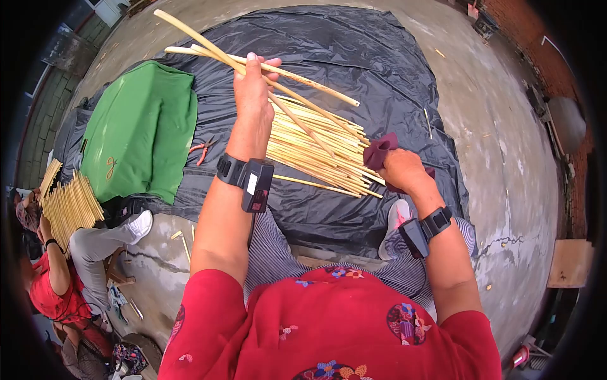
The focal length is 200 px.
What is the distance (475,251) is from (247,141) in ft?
4.076

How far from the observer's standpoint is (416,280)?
0.339 meters

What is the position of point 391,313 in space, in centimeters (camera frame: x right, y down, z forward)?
(12.0, 15.8, 21.1)

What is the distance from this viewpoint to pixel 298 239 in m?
0.766

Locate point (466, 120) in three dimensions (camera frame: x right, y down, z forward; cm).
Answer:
(107.1, -50.6, 86.3)

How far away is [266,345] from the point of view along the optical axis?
0.156 metres

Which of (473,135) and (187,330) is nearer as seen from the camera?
(187,330)

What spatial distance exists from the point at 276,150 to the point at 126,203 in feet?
3.060

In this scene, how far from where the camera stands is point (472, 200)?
2.585ft

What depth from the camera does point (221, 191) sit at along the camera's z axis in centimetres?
24.9

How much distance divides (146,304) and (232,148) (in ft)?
3.925

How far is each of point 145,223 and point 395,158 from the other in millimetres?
1082

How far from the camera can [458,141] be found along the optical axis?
2.713ft

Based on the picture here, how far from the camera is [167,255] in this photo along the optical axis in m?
0.778

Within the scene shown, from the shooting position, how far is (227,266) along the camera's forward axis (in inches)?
9.79

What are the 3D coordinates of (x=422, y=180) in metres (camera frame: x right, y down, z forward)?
(0.201, -0.028, 0.285)

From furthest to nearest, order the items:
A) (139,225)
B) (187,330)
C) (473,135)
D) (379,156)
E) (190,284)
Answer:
(473,135), (139,225), (379,156), (190,284), (187,330)

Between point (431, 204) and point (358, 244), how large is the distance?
1.670ft

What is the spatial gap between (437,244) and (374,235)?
508 mm

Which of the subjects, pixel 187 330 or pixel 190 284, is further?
pixel 190 284

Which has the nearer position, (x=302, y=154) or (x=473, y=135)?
(x=302, y=154)

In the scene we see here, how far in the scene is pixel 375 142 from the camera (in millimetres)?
336

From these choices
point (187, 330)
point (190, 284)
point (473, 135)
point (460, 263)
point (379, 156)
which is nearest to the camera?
point (187, 330)
